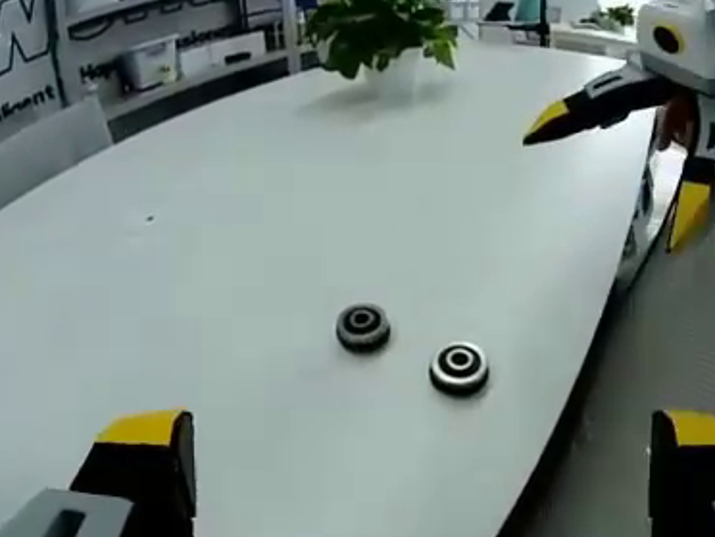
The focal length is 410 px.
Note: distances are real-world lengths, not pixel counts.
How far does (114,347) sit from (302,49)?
2638mm

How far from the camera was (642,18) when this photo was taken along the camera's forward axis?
19.2 centimetres

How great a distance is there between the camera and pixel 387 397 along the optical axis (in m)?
0.29

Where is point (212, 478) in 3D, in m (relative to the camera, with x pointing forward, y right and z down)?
(0.254, -0.111, 0.150)

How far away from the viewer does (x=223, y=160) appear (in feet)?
2.40

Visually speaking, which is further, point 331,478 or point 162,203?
point 162,203

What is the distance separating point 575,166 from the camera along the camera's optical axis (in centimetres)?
54.3

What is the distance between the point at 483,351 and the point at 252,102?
1021 millimetres

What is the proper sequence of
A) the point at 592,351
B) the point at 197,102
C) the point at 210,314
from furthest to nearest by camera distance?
the point at 197,102
the point at 210,314
the point at 592,351

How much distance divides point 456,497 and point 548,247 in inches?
11.29

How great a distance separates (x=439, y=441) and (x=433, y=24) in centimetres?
86.2

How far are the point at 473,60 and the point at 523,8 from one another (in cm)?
81.9

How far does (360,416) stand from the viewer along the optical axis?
0.932ft

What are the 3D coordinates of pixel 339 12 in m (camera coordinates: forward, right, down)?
(0.820, -0.068, -0.588)

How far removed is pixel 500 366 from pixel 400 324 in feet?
0.31

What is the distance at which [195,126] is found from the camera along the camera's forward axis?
98.3 cm

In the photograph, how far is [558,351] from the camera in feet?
0.97

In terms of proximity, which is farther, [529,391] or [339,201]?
[339,201]

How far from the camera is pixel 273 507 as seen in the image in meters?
0.23

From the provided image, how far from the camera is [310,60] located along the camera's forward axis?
2660 mm

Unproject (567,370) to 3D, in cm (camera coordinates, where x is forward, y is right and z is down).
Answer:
(28.1, 16.0, 8.4)

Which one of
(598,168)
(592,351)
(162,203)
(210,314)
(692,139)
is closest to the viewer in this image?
(692,139)

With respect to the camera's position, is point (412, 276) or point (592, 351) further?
point (412, 276)
